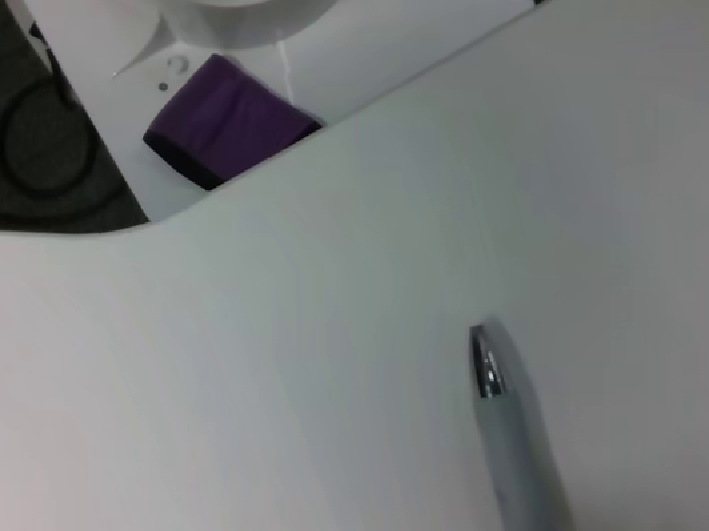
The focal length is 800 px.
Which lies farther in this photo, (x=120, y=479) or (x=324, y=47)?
(x=324, y=47)

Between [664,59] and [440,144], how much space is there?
59 mm

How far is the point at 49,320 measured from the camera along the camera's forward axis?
197mm

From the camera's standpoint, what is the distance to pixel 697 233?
0.197 metres

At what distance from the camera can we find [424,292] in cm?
19.7

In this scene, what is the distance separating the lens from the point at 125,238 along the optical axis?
19.9 centimetres

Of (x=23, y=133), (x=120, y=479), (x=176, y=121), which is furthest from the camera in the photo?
(x=23, y=133)

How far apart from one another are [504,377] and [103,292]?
3.89 inches

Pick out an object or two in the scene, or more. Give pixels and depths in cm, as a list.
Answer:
- pen (516, 469): 18.6 cm

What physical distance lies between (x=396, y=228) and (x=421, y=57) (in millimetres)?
584

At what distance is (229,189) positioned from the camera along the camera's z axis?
0.200 metres

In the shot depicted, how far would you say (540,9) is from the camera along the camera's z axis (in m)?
0.202

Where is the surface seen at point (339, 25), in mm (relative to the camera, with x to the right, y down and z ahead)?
(-14, -223, 751)

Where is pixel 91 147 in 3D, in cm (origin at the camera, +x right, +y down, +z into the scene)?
(-34.6, -15.6, 107.2)

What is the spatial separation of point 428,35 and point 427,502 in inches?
24.53

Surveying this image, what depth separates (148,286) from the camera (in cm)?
19.8

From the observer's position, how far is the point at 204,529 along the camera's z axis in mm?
192

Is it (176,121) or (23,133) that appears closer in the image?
(176,121)
